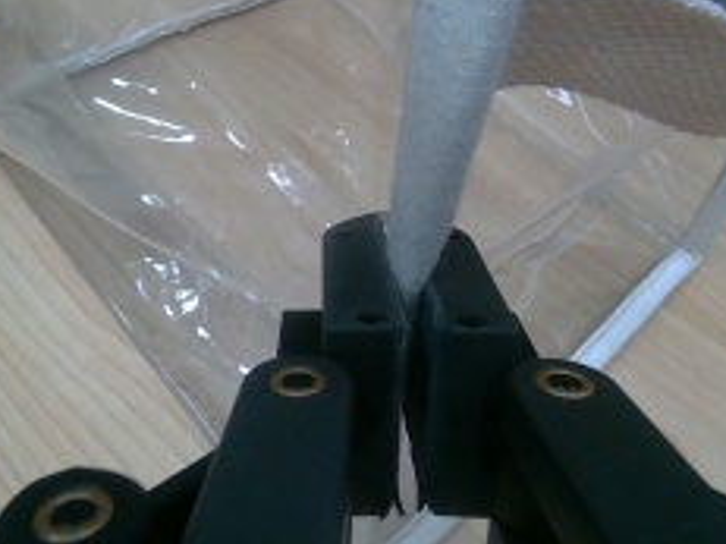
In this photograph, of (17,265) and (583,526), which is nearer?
(583,526)

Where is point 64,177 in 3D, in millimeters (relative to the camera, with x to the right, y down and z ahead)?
(-118, -37, 262)

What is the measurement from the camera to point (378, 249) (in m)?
0.105

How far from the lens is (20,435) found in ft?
0.660

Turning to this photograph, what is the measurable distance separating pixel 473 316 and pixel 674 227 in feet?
0.809

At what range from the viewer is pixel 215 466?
6.1cm

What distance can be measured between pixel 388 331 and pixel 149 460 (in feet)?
0.483

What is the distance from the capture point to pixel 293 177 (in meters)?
0.284

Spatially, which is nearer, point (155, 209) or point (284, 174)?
point (155, 209)

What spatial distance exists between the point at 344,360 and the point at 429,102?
3.2 cm

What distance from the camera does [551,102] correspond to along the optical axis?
1.110 feet

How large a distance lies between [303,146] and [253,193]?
1.41 inches

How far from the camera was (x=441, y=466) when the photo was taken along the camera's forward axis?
8.3cm

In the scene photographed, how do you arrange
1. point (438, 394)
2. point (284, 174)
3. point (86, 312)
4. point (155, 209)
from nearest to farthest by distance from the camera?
point (438, 394)
point (86, 312)
point (155, 209)
point (284, 174)

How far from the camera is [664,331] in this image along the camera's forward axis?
263 millimetres

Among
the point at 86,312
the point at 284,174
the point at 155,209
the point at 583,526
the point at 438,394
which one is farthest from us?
the point at 284,174

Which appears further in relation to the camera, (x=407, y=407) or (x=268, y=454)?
(x=407, y=407)

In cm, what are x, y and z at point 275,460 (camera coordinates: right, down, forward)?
(-0.8, 1.7, 6.2)

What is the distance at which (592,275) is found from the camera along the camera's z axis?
275 mm

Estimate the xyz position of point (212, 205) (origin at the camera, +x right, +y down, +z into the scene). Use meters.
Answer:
(-0.060, -0.026, 0.269)

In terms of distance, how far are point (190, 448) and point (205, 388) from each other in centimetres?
2.0

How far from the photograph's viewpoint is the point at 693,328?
0.873 feet

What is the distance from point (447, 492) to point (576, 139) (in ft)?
0.887
